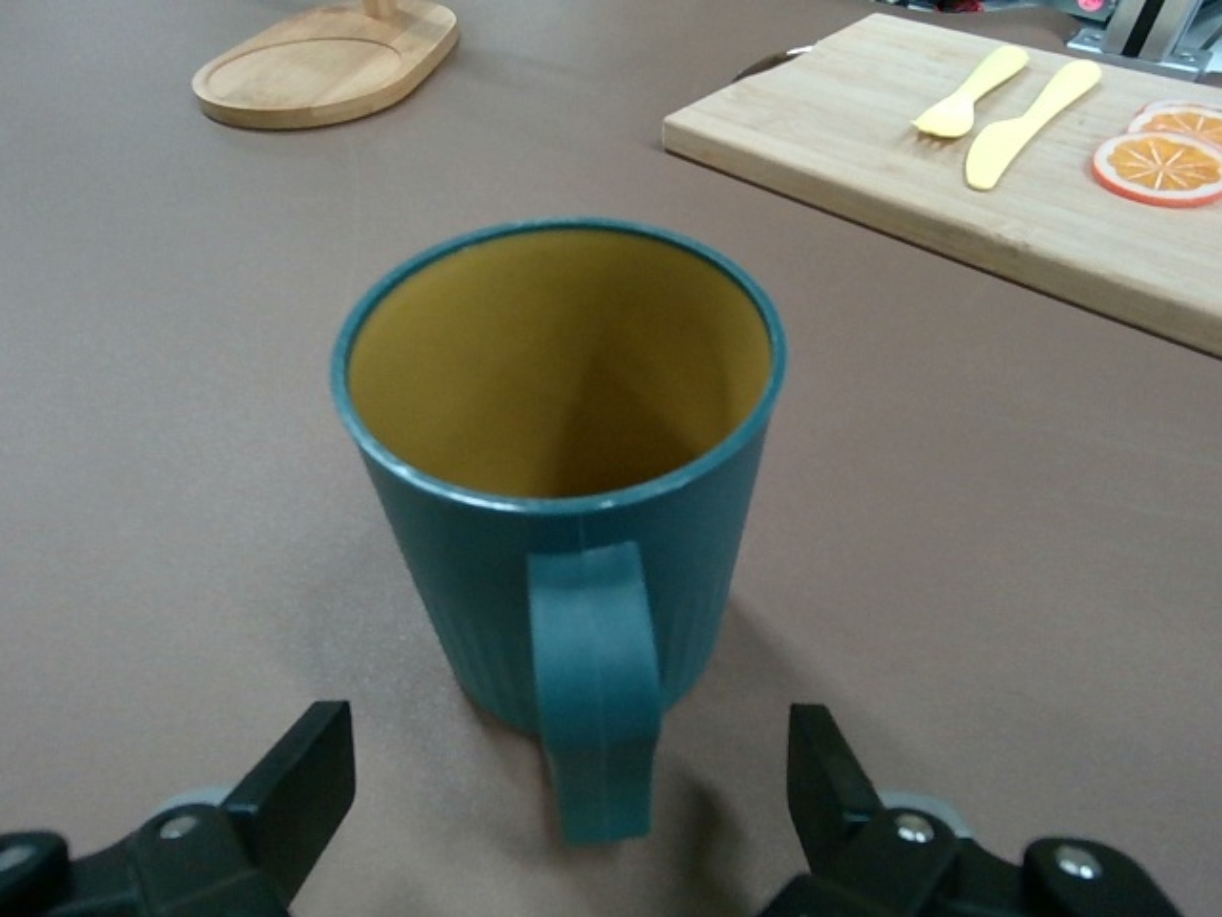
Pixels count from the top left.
If this scene were split into depth-ordered layers for compositing, would the layer for the cup sit above the layer for the handle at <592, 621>?
Answer: no
If the bamboo cutting board at <816, 128> were nudged toward the picture's centre line, which way would it travel, left or right?
Answer: left
Trimming the image upward from its lower edge, which of the cup or the handle is the last to be trimmed off?
Answer: the cup
